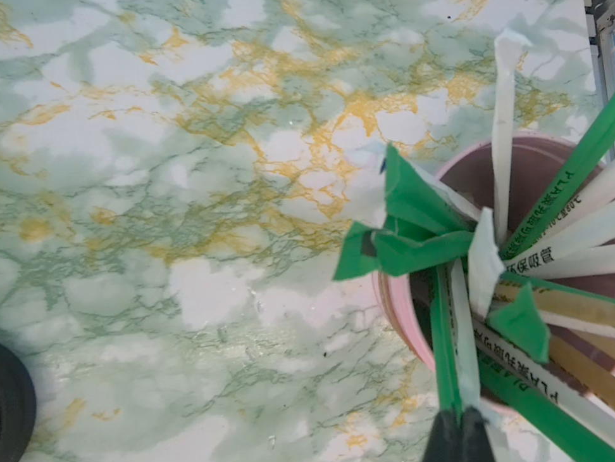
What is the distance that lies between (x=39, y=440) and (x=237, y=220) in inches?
5.79

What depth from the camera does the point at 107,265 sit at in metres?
0.30

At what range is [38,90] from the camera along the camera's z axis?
0.30 metres

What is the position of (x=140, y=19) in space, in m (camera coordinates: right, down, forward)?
(-0.100, -0.128, 0.308)

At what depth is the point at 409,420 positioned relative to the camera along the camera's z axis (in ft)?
0.95

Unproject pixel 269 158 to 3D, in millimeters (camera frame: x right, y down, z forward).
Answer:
(-21, -46, 302)

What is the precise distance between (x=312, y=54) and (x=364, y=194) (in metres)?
0.10

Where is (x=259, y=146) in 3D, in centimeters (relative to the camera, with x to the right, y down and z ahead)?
(-2.8, -5.4, 30.3)

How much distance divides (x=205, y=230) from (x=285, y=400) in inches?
4.40

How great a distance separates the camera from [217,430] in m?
0.29

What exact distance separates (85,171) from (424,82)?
22.4 cm

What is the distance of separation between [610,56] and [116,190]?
39.3 cm

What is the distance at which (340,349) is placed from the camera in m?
0.29

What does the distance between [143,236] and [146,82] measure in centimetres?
9.0

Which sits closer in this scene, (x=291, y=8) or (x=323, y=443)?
(x=323, y=443)

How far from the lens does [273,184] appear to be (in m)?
0.30

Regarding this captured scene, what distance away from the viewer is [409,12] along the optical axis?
0.31m

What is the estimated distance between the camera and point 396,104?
308 millimetres

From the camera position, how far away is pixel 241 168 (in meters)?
0.30
